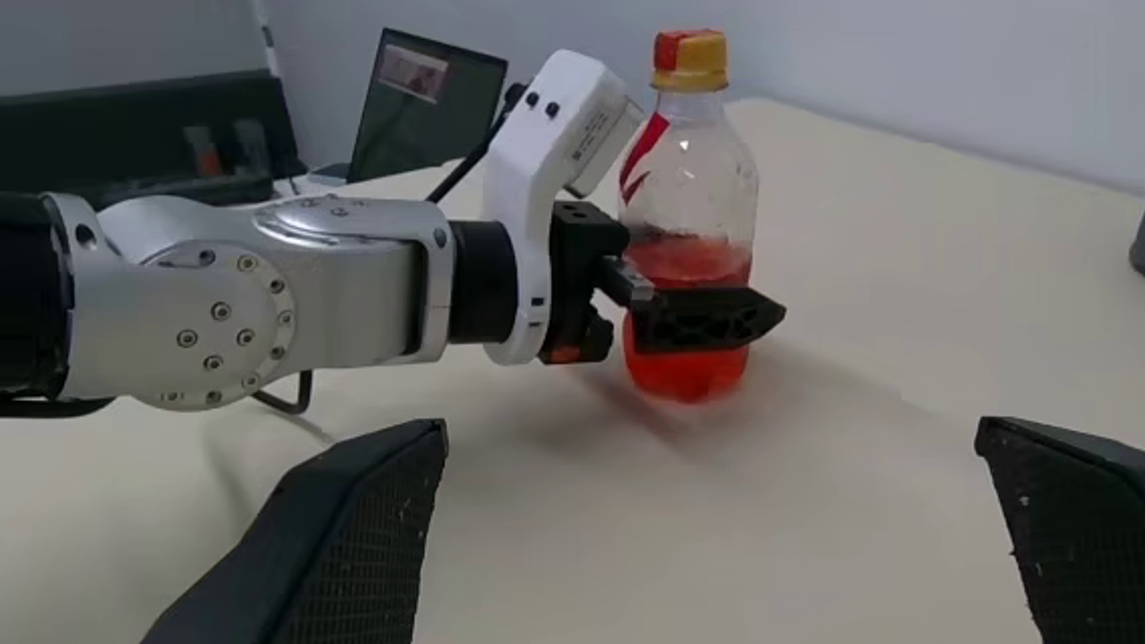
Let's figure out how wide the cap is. approximately 3.0 cm
